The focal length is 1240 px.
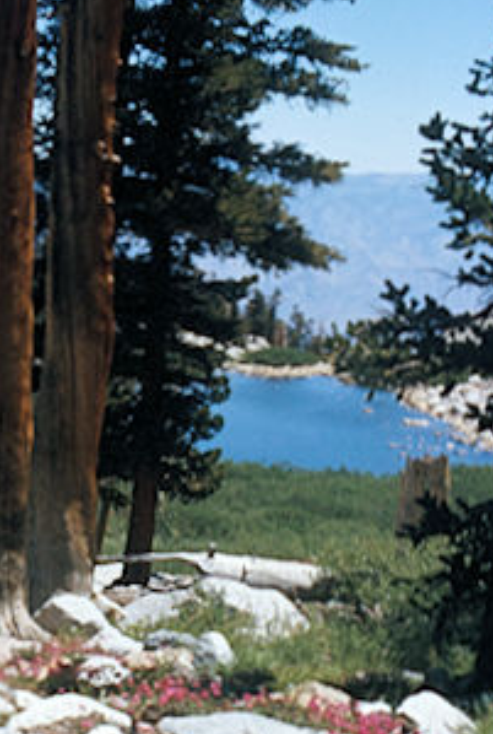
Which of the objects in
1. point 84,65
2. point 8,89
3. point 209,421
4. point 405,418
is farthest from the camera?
point 405,418

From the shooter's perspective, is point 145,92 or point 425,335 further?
point 145,92

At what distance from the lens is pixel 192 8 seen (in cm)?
1475

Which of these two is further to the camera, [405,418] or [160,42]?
[405,418]

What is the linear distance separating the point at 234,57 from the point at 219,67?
0.97m

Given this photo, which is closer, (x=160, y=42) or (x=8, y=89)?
(x=8, y=89)

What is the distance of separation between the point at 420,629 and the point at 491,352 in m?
3.24

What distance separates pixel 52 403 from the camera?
10896mm

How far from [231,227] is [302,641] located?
6.68 m

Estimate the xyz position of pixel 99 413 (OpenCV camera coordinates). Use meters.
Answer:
(-1.31, 0.41, 11.04)

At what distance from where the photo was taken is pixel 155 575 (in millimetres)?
16963

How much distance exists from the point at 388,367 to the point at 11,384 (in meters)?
2.80

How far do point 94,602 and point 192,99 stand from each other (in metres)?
6.66

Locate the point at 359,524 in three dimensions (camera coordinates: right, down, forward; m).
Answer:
(2.49, 3.47, 27.57)

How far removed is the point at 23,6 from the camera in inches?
354

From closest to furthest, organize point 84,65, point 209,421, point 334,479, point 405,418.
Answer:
point 84,65 < point 209,421 < point 334,479 < point 405,418

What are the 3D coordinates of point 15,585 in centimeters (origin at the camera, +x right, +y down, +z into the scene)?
(-175, 165, 926)

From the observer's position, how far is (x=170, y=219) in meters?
14.9

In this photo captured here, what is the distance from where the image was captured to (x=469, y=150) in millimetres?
9057

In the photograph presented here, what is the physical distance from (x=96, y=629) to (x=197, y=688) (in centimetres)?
221

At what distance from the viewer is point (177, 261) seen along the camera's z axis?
15.5m

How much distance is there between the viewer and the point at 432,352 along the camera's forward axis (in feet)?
30.6

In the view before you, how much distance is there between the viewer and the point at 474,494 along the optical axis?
29.6 meters
